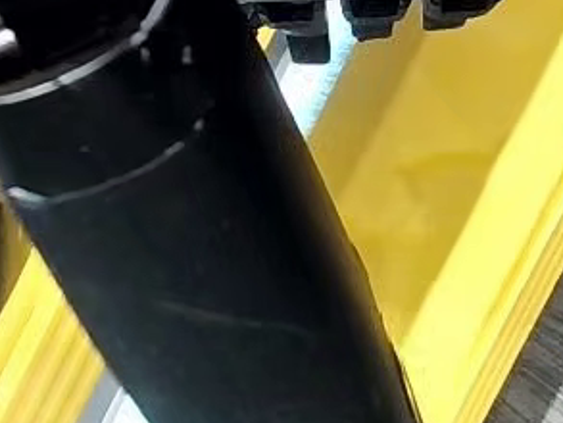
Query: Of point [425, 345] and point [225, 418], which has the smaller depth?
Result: Looks like point [225, 418].
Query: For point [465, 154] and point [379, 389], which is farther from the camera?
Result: It's point [465, 154].
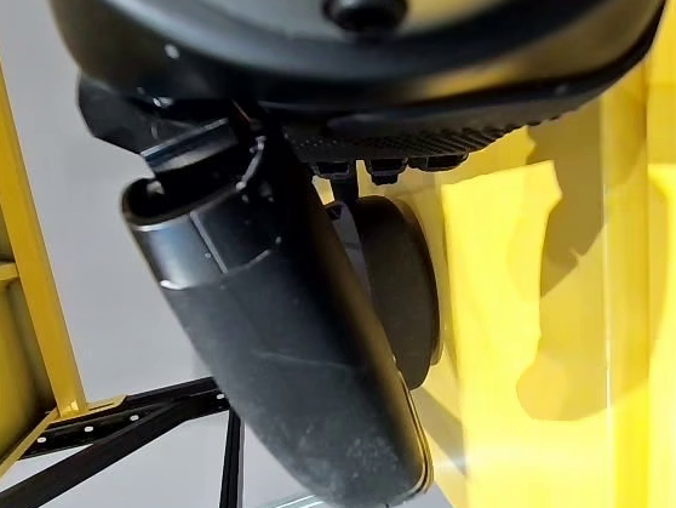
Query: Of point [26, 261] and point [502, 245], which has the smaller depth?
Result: Looks like point [502, 245].
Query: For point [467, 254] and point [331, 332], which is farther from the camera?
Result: It's point [467, 254].
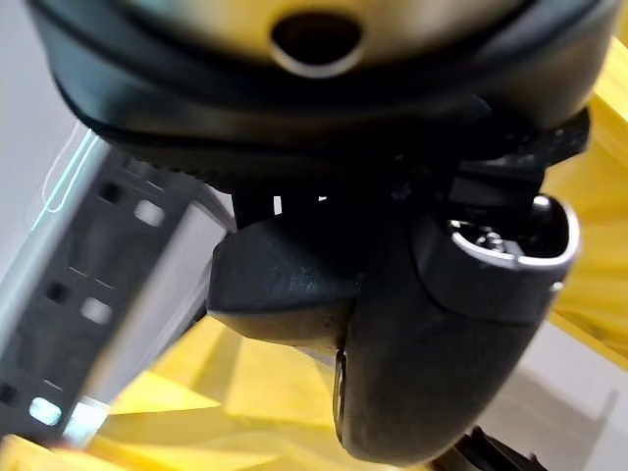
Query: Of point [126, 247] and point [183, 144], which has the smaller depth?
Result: Looks like point [183, 144].
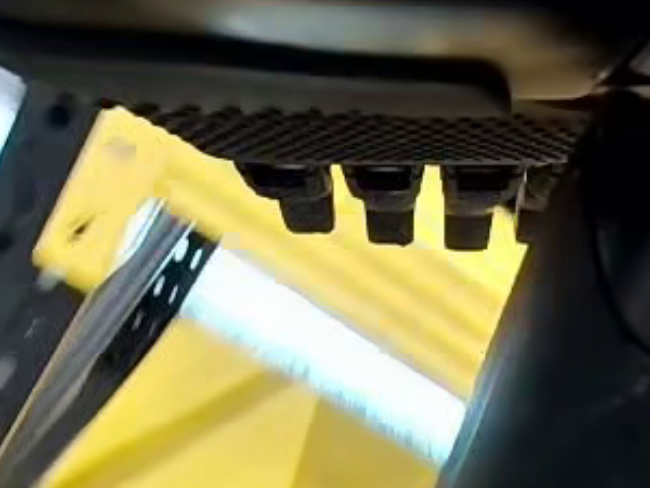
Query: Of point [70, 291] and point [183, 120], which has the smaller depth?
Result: Looks like point [183, 120].
